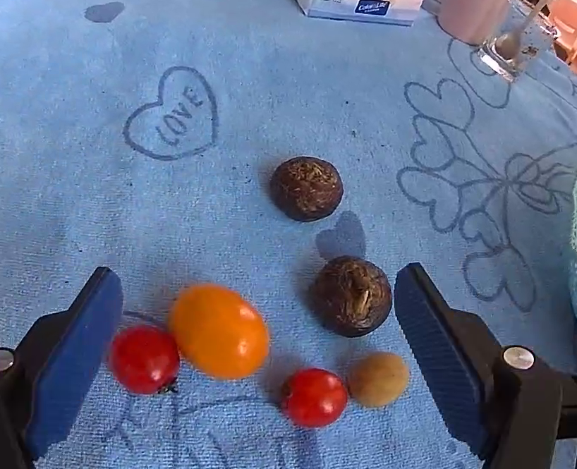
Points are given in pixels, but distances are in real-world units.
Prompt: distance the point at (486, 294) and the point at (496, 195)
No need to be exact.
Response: About 9 cm.

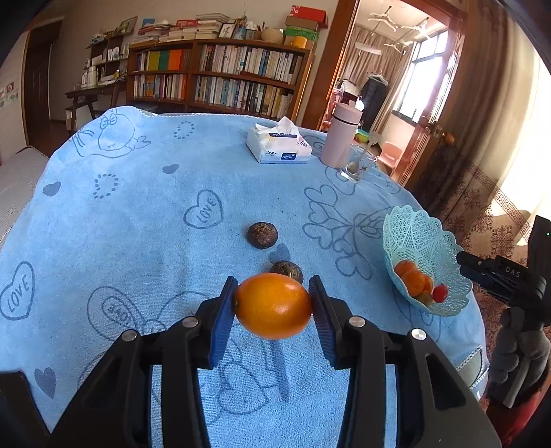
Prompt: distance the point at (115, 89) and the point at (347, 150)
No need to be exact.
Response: About 208 cm.

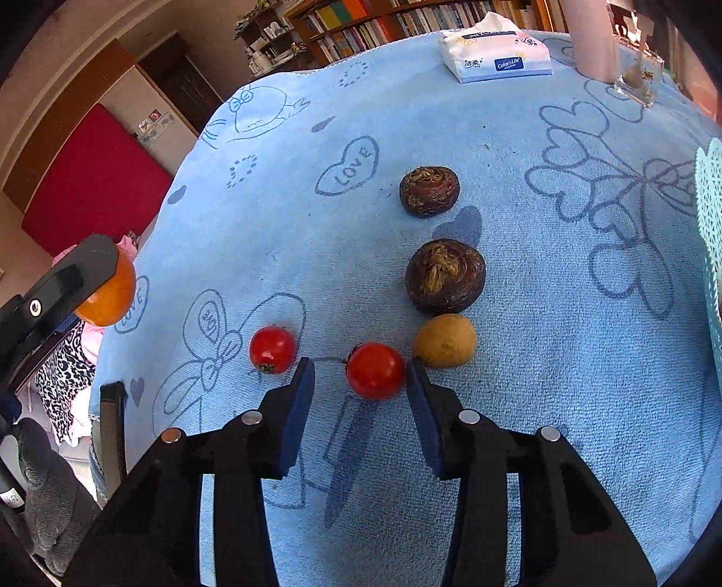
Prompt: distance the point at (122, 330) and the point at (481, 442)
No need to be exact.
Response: About 37 cm.

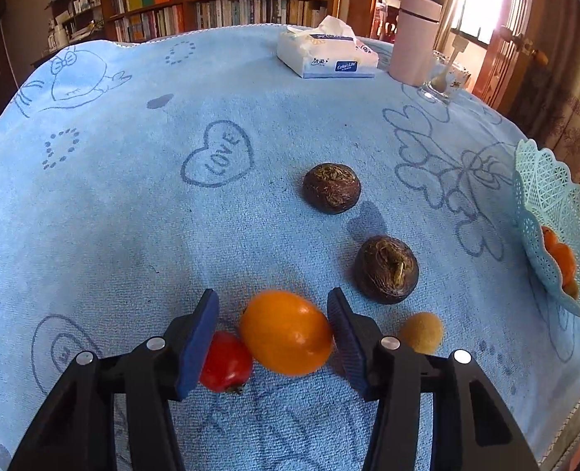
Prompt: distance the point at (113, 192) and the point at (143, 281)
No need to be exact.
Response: About 8 cm.

